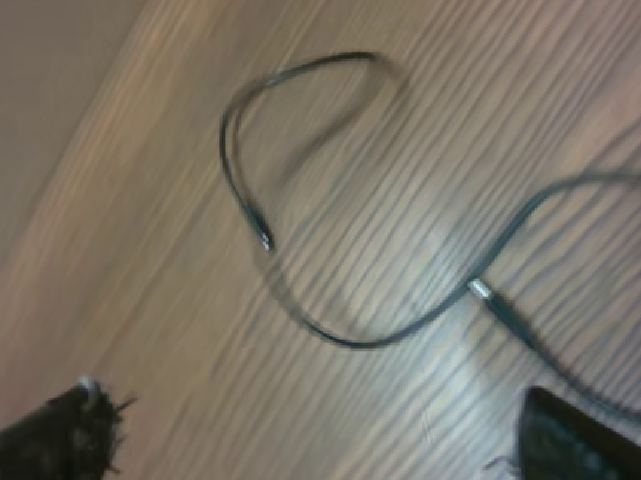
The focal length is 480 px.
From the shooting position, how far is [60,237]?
1.473 feet

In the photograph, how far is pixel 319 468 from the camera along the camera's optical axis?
32.0cm

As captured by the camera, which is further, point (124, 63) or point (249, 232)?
point (124, 63)

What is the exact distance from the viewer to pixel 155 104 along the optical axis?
0.416m

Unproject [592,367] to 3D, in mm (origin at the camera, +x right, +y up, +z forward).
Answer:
(147, -69, 260)

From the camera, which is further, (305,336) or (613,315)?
(305,336)

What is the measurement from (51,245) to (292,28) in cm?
30.0

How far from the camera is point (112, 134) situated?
1.426 ft

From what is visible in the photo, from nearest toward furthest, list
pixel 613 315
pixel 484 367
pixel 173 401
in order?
pixel 613 315 < pixel 484 367 < pixel 173 401

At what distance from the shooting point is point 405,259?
0.310 metres

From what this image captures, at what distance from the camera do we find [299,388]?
33.1cm

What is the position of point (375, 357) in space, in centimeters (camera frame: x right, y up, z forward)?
(3.5, -7.5, 31.1)

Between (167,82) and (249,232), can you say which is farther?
(167,82)

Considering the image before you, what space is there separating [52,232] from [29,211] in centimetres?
4.1

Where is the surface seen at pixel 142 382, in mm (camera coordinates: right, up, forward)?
(-144, -115, 390)

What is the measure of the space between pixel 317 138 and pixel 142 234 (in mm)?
174

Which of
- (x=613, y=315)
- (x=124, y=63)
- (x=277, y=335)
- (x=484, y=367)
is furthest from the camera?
(x=124, y=63)

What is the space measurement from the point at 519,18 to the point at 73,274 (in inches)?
16.19

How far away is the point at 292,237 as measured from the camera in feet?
1.134

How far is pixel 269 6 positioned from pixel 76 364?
0.344m

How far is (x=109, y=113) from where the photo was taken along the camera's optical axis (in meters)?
0.439

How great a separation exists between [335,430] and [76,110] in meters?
0.365

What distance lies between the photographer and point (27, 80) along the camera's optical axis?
402mm
